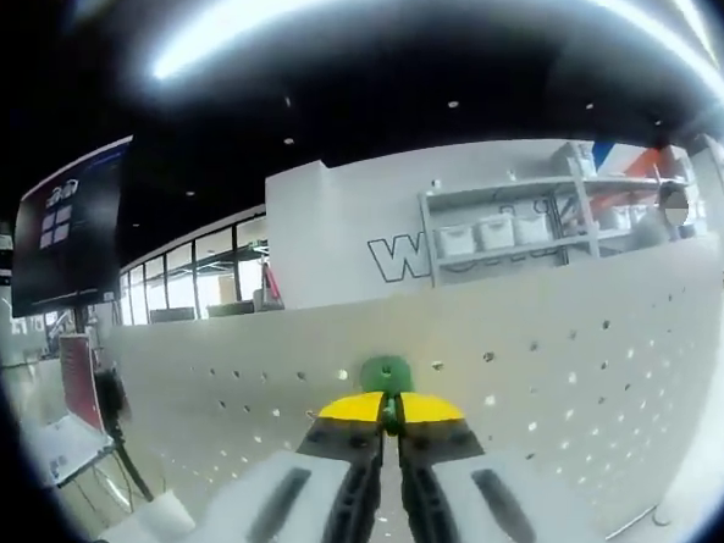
Prompt: Depth estimate for the spot at <587, 281>, please. In m, please. No need to be exact.
Response: 0.1 meters

Prompt: Depth estimate for the spot at <351, 166>, please.
(A) 1.8 meters
(B) 2.8 meters
Response: B

Prompt: Depth estimate for the spot at <292, 300>, please.
(A) 2.6 meters
(B) 5.1 meters
Response: A

Prompt: Depth estimate for the spot at <287, 192>, please.
(A) 2.7 meters
(B) 4.8 meters
(C) 1.5 meters
Response: A

Prompt: Depth estimate for the spot at <267, 109>, please.
(A) 1.0 meters
(B) 2.7 meters
(C) 1.9 meters
(D) 1.3 meters
Response: C

Prompt: Which has the lower depth value, the spot at <236, 341> or the spot at <436, 425>?
(A) the spot at <236, 341>
(B) the spot at <436, 425>
Response: B

